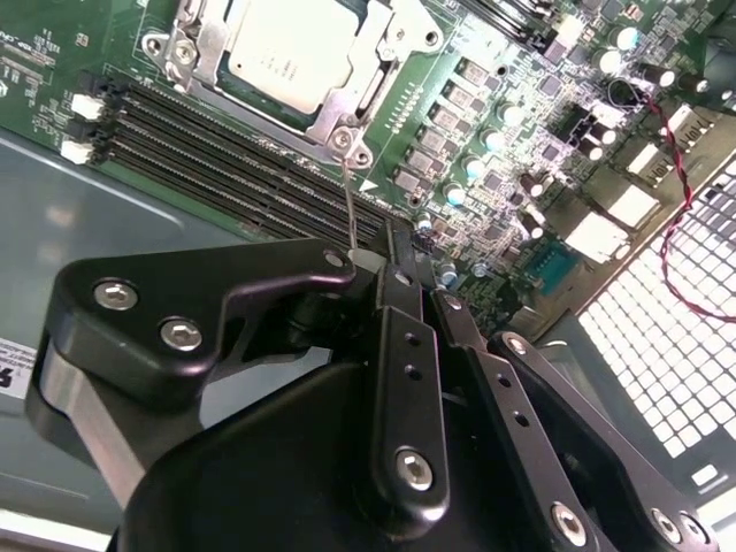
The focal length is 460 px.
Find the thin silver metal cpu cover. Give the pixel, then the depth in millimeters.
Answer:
(345, 109), 186 millimeters

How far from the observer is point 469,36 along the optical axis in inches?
7.03

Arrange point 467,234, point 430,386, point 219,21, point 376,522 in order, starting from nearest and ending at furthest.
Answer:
point 376,522 → point 430,386 → point 219,21 → point 467,234

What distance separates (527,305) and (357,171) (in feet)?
0.341

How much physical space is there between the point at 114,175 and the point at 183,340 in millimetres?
167

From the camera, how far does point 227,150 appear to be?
198mm

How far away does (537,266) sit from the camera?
23.0cm

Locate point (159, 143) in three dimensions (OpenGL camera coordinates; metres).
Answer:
(-0.090, 0.057, -0.195)

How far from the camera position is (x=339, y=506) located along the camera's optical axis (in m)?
0.062

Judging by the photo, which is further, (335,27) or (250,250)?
(335,27)

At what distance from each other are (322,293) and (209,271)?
28 mm

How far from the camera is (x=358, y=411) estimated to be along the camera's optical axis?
79 millimetres

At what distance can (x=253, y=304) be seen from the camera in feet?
0.302

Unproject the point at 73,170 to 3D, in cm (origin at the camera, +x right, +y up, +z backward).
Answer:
(-12.8, 4.5, -19.7)

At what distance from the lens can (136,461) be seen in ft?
0.202

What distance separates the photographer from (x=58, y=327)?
6.8 centimetres

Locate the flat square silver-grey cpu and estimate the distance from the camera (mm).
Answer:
[293, 52], 173 mm

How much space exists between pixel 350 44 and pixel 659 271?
5.90 inches

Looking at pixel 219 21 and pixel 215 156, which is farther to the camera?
pixel 215 156

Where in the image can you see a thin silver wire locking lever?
(349,201)
